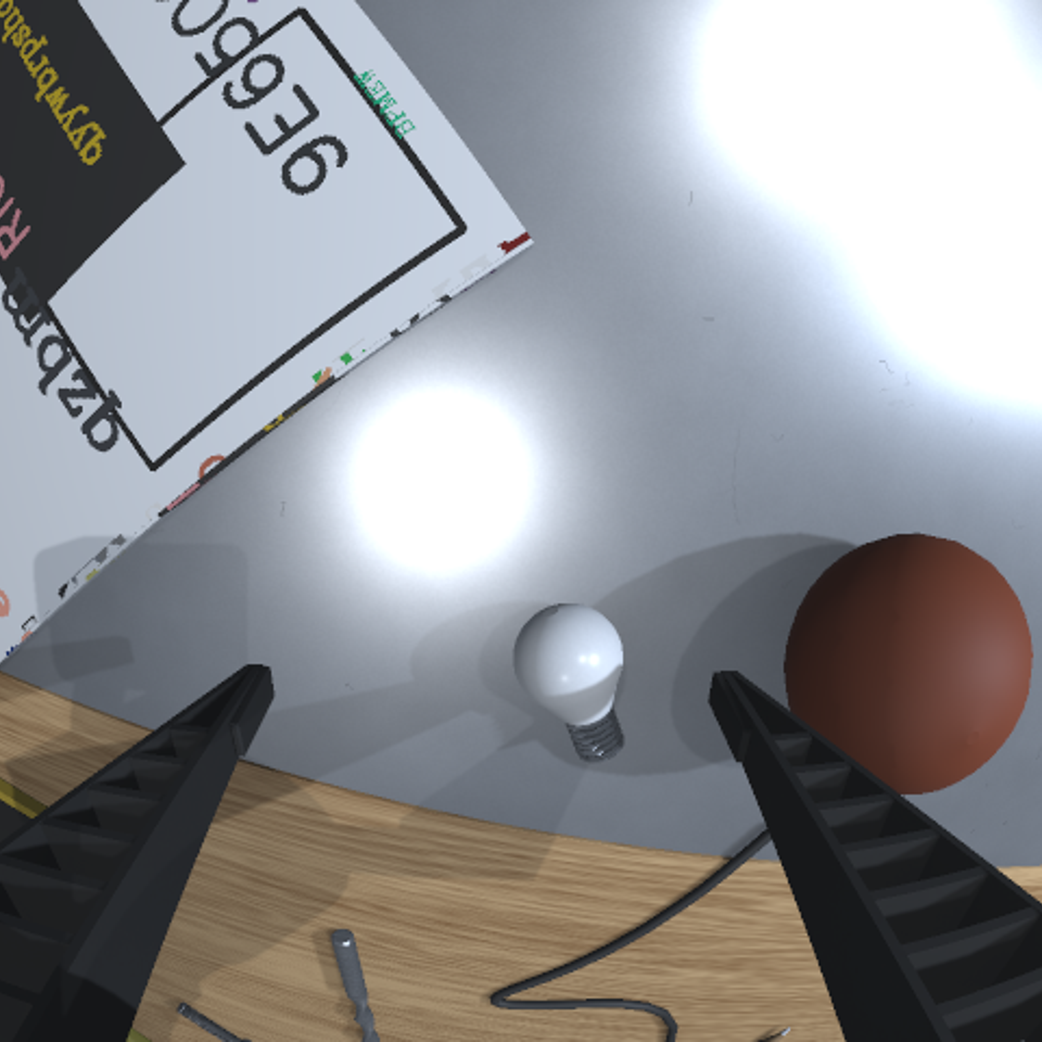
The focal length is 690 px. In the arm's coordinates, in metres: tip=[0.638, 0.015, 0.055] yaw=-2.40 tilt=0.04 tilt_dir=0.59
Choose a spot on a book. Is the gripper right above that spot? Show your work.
Book: pixel (105, 285)
Where the gripper would land: (498, 612)
Error right in the image ≈ -0.084 m
Error up in the image ≈ 0.077 m
Image right, in the arm's axes = (cos(yaw), sin(yaw)) = (cos(-2.40), sin(-2.40)) = (-0.737, -0.675)
Image up, in the arm's axes = (-sin(yaw), cos(yaw)) = (0.675, -0.737)
Move = error right · image right + error up · image up = -0.084 · (-0.737, -0.675) + 0.077 · (0.675, -0.737) = (0.114, 0.000) m
Target = tip + move = (0.638, 0.015) + (0.114, 0.000) = (0.752, 0.015) m
Length of the move = √(0.114² + 0.000²) = 0.114 m
Lined up (within 0.02 m)? 0.114 ≥ 0.02, so no
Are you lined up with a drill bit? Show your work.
Drill bit: pixel (354, 980)
Where the gripper would land: (498, 612)
Error right in the image ≈ -0.046 m
Error up in the image ≈ -0.142 m
Image right, in the arm's axes = (cos(yaw), sin(yaw)) = (cos(-2.40), sin(-2.40)) = (-0.737, -0.675)
Image up, in the arm's axes = (-sin(yaw), cos(yaw)) = (0.675, -0.737)
Move = error right · image right + error up · image up = -0.046 · (-0.737, -0.675) + (-0.142) · (0.675, -0.737) = (-0.062, 0.136) m
Target = tip + move = (0.638, 0.015) + (-0.062, 0.136) = (0.576, 0.151) m
Length of the move = √((-0.062)² + 0.136²) = 0.149 m
Lined up (within 0.02 m)? 0.149 ≥ 0.02, so no
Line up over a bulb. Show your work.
Bulb: pixel (574, 674)
Where the gripper would land: (498, 612)
Error right in the image ≈ 0.017 m
Error up in the image ≈ -0.002 m
Image right, in the arm's axes = (cos(yaw), sin(yaw)) = (cos(-2.40), sin(-2.40)) = (-0.737, -0.675)
Image up, in the arm's axes = (-sin(yaw), cos(yaw)) = (0.675, -0.737)
Move = error right · image right + error up · image up = 0.017 · (-0.737, -0.675) + (-0.002) · (0.675, -0.737) = (-0.014, -0.010) m
Target = tip + move = (0.638, 0.015) + (-0.014, -0.010) = (0.624, 0.005) m
Length of the move = √((-0.014)² + (-0.010)²) = 0.017 m
Lined up before the move (within 0.02 m)? 0.017 < 0.02, so yes
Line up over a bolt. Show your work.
Bolt: pixel (209, 1023)
Where the gripper would land: (498, 612)
Error right in the image ≈ -0.119 m
Error up in the image ≈ -0.204 m
Image right, in the arm's axes = (cos(yaw), sin(yaw)) = (cos(-2.40), sin(-2.40)) = (-0.737, -0.675)
Image up, in the arm's axes = (-sin(yaw), cos(yaw)) = (0.675, -0.737)
Move = error right · image right + error up · image up = -0.119 · (-0.737, -0.675) + (-0.204) · (0.675, -0.737) = (-0.050, 0.231) m
Target = tip + move = (0.638, 0.015) + (-0.050, 0.231) = (0.588, 0.246) m
Length of the move = √((-0.050)² + 0.231²) = 0.236 m
Lined up before the move (within 0.02 m)? 0.236 ≥ 0.02, so no
